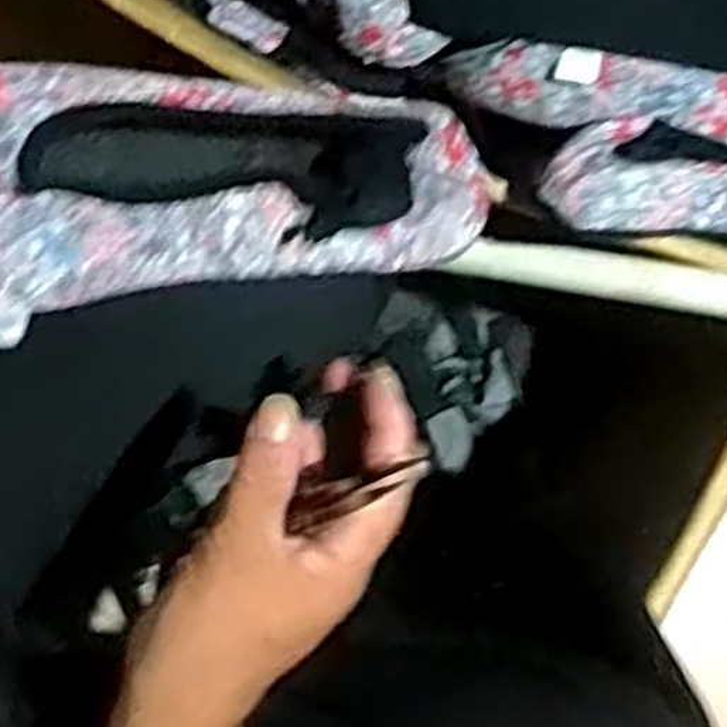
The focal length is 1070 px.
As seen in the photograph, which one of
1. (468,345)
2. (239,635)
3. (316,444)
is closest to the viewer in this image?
(239,635)

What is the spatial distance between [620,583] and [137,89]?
348 millimetres

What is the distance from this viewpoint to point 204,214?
0.402m

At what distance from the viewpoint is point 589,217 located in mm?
569

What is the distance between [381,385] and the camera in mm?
420

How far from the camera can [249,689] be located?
397 millimetres

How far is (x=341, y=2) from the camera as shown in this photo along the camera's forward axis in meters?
0.646

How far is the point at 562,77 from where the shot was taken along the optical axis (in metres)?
0.606

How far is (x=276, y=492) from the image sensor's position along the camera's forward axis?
1.280 feet

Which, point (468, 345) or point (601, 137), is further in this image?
point (468, 345)

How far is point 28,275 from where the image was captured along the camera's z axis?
0.394m

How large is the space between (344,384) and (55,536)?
158 millimetres

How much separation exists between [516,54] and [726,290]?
17.5 cm

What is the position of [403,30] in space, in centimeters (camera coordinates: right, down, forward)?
(2.5, -20.4, 64.6)

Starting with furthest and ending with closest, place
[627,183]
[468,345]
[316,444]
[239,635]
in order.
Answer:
[468,345] → [627,183] → [316,444] → [239,635]

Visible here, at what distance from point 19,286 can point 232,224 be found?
0.084 m

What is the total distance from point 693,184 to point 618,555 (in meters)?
0.200

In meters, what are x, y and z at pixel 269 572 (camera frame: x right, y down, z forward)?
(-0.034, 0.074, 0.390)

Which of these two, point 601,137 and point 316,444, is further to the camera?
point 601,137

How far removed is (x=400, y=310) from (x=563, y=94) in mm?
238

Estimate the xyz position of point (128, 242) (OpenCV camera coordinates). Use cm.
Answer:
(-9.0, -4.6, 39.9)

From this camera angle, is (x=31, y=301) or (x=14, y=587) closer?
(x=31, y=301)

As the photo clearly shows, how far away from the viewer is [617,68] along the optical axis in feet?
1.989
